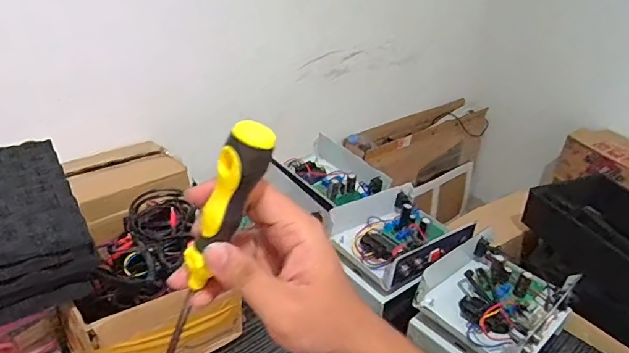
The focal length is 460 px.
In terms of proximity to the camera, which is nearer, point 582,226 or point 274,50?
point 582,226

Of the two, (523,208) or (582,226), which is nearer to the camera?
(582,226)

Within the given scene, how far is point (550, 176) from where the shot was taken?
1.911m

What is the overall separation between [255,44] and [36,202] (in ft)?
3.698

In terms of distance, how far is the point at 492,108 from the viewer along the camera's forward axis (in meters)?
1.992

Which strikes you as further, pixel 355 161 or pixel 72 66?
pixel 72 66

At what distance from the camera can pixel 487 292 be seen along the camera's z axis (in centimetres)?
65.6

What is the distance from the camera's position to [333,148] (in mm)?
943

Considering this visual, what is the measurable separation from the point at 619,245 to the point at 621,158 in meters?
1.015

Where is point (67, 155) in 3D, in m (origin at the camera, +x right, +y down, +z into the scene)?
(-0.764, -0.066, 1.428)

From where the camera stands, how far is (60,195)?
0.554 meters

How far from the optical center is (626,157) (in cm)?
158.0

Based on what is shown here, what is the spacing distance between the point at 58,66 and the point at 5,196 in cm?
93.4

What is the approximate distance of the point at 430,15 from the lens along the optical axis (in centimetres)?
159.2

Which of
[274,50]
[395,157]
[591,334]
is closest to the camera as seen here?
[591,334]

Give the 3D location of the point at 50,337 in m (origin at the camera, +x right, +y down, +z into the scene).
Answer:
(-0.324, 0.198, 0.568)

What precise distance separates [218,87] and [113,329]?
3.956ft

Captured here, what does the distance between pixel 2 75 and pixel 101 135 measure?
335 millimetres

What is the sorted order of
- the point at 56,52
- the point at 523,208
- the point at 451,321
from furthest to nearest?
the point at 56,52 → the point at 523,208 → the point at 451,321

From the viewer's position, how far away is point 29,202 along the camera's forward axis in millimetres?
532

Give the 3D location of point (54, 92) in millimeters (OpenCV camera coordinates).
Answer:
(-751, -243, 1335)

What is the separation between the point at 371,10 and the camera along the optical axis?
5.417 feet

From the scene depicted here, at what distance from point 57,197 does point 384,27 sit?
1421mm
